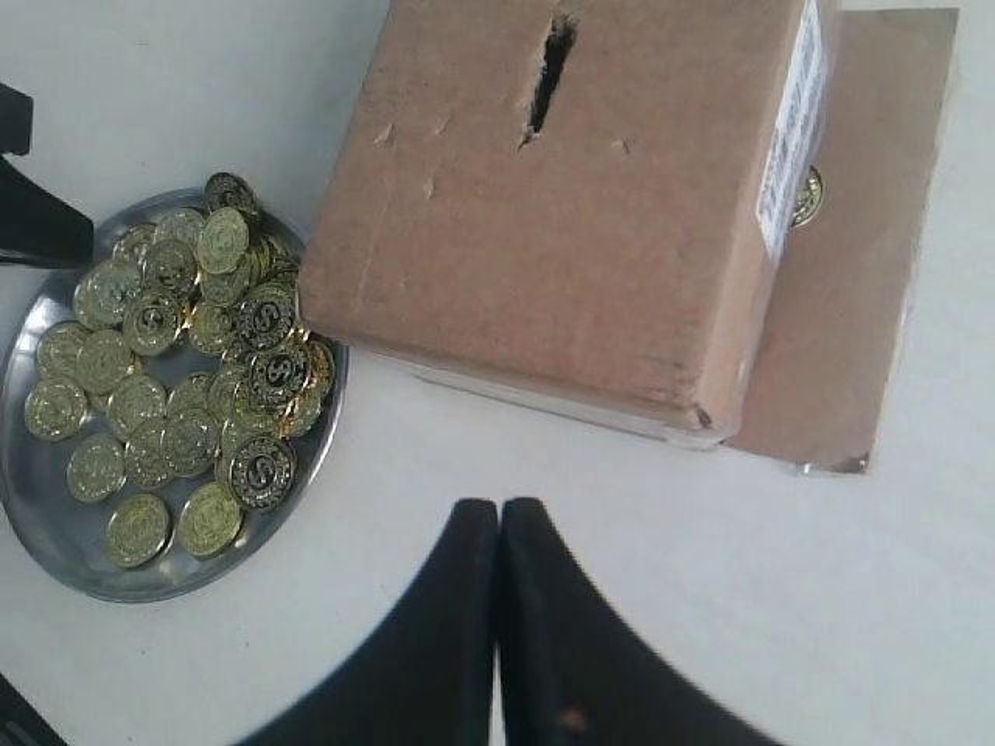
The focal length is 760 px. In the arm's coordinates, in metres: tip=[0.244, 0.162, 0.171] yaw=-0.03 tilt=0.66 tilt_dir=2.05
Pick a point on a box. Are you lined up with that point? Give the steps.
Box: pixel (551, 229)
Spot straight below the gripper: (663, 529)
Offset right in the image ≈ -0.017 m
Offset up in the image ≈ 0.088 m
Image right, in the arm's axes = (cos(yaw), sin(yaw)) = (cos(-0.03), sin(-0.03)) = (1.000, -0.030)
Image up, in the arm's axes = (-sin(yaw), cos(yaw)) = (0.030, 1.000)
Move = offset right × image right + offset up × image up = -0.017 × (1.000, -0.030) + 0.088 × (0.030, 1.000) = (-0.014, 0.089) m
Goal = tip + move = (0.244, 0.162) + (-0.014, 0.089) = (0.230, 0.251) m
Distance to move = √((-0.014)² + 0.089²) = 0.090 m
Lined up (within 0.02 m)? 0.090 ≥ 0.02, so no
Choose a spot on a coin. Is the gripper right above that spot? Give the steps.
Coin: pixel (95, 473)
Spot straight below the gripper: (663, 529)
Offset right in the image ≈ -0.267 m
Offset up in the image ≈ 0.020 m
Image right, in the arm's axes = (cos(yaw), sin(yaw)) = (cos(-0.03), sin(-0.03)) = (1.000, -0.030)
Image up, in the arm's axes = (-sin(yaw), cos(yaw)) = (0.030, 1.000)
Move = offset right × image right + offset up × image up = -0.267 × (1.000, -0.030) + 0.020 × (0.030, 1.000) = (-0.266, 0.028) m
Goal = tip + move = (0.244, 0.162) + (-0.266, 0.028) = (-0.022, 0.190) m
Distance to move = √((-0.266)² + 0.028²) = 0.267 m
Lined up (within 0.02 m)? 0.267 ≥ 0.02, so no
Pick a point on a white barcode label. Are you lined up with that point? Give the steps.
White barcode label: pixel (806, 73)
Spot straight below the gripper: (663, 529)
Offset right in the image ≈ 0.057 m
Offset up in the image ≈ 0.142 m
Image right, in the arm's axes = (cos(yaw), sin(yaw)) = (cos(-0.03), sin(-0.03)) = (1.000, -0.030)
Image up, in the arm's axes = (-sin(yaw), cos(yaw)) = (0.030, 1.000)
Move = offset right × image right + offset up × image up = 0.057 × (1.000, -0.030) + 0.142 × (0.030, 1.000) = (0.061, 0.140) m
Goal = tip + move = (0.244, 0.162) + (0.061, 0.140) = (0.305, 0.302) m
Distance to move = √(0.061² + 0.140²) = 0.153 m
Lined up (within 0.02 m)? 0.153 ≥ 0.02, so no
